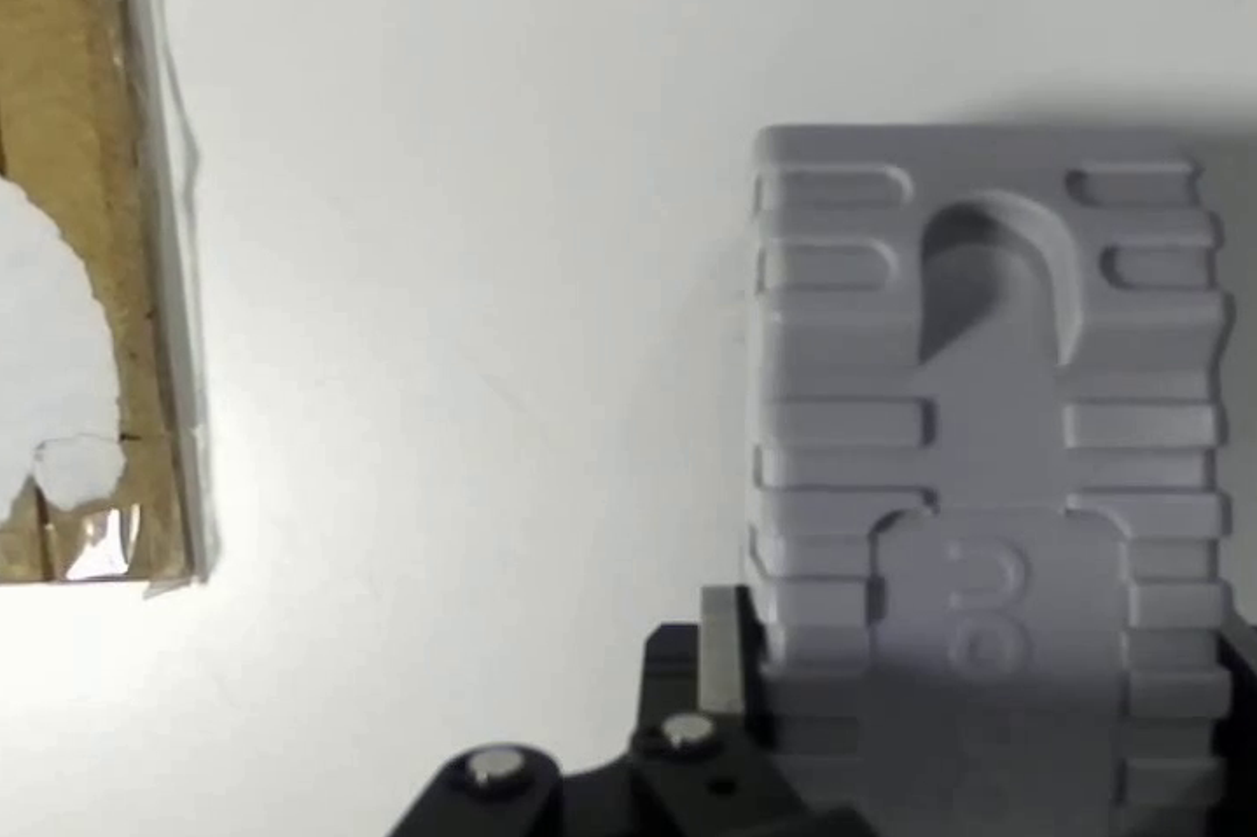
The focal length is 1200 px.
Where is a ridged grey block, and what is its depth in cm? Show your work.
Pixel: (990, 304)
Endpoints: (751, 520), (1226, 526)
Apparent size = √((1226 − 751)² + (526 − 520)²) = 475 px
Actual size ≈ 5.5 cm
Depth = focal length × actual size ÷ apparent size = 1200 × 5.5 ÷ 475 = 13.9 cm
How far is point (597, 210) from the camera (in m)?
0.195
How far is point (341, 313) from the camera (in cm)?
20.6
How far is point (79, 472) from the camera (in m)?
0.216
